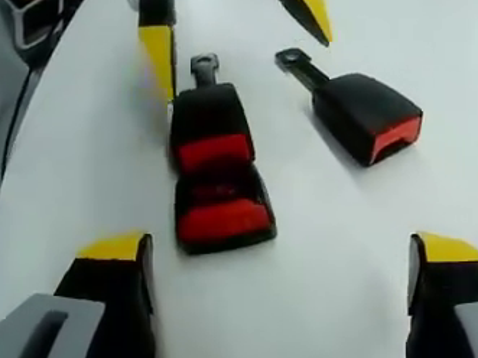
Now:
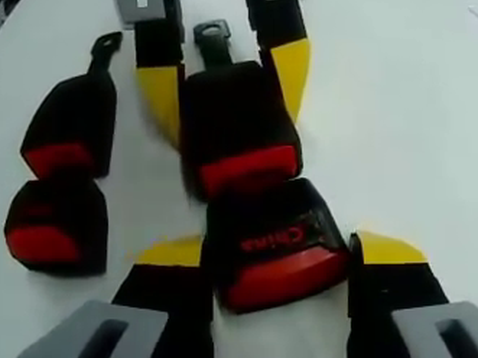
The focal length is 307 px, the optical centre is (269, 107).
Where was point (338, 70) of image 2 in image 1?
[405, 82]
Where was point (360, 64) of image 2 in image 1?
[418, 78]
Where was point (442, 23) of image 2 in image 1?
[467, 47]
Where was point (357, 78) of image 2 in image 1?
[420, 88]
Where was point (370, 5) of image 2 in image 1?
[412, 34]
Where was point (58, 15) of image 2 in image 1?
[125, 38]
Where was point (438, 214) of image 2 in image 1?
out of view
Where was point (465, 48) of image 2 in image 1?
out of view
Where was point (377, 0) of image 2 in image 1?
[416, 31]
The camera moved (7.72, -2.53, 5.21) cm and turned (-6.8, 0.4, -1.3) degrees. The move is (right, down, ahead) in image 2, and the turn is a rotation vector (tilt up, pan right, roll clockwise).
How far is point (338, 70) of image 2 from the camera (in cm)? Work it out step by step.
In image 1: (405, 82)
Lens distortion: too large to triangulate
Depth by eye ≈ 20.9 cm
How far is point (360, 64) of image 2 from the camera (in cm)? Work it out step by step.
In image 1: (418, 78)
Lens distortion: too large to triangulate
Depth by eye ≈ 21.3 cm
